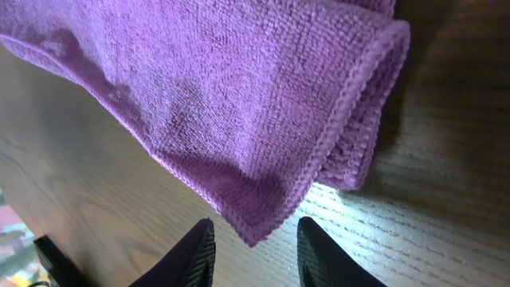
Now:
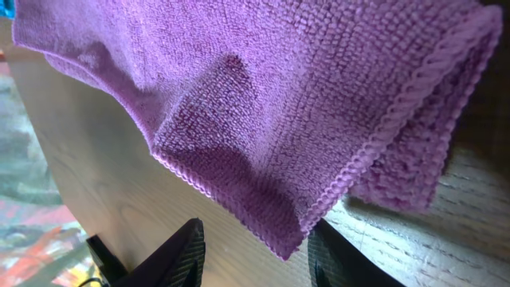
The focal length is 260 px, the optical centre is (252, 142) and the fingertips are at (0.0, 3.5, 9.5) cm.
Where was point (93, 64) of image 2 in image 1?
[59, 52]
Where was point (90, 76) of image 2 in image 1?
[54, 63]
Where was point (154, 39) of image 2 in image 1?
[137, 31]
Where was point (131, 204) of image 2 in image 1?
[91, 199]
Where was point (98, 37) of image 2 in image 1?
[66, 25]
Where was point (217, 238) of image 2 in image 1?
[179, 227]
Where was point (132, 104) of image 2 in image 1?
[106, 97]
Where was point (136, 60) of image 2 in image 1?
[108, 52]
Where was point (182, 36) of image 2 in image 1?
[159, 34]
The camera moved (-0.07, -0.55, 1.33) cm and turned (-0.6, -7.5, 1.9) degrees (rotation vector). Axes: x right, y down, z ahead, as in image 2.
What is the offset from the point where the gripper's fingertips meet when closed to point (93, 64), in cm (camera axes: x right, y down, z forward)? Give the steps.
Match in image 1: (59, 52)
Lens distortion: small, but there's too little parallax to triangulate reliably
Depth ≈ 17.7 cm
Right of the camera ≈ -11.0 cm
Down from the camera ≈ -5.3 cm
Offset = (right, down, depth) - fingertips = (-11.0, -5.3, 17.7) - (0.0, 3.5, 9.5) = (-11.0, -8.8, 8.2) cm
Would the fingertips close on that exact spot? no
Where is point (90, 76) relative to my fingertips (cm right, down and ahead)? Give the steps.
Match in image 1: (54, 63)
Lens distortion: small
Corrected for the turn = (54, 63) rotated by (0.6, 7.5, -1.9) degrees = (100, 72)
Parallax in x = 100 - 90 = 10 px
Pixels from centre = 100 - 252 = -152 px
Depth = (focal length · move right - pixels from centre · move ahead) / parallax = (260 · (-0.07) - (-152) · 1.33) / 10 = (-18.2 - (-202.16)) / 10 = 183.96 / 10 = 18.4 cm
Right of the camera = (x - centre x) · depth / focal length = (90 - 252) · 18.4 / 260 = -11.5 cm
Down from the camera = (y - centre y) · depth / focal length = (76 - 142) · 18.4 / 260 = -4.7 cm
Offset = (right, down, depth) - fingertips = (-11.5, -4.7, 18.4) - (0.0, 3.5, 9.5) = (-11.5, -8.2, 8.9) cm
Would the fingertips close on that exact spot? no
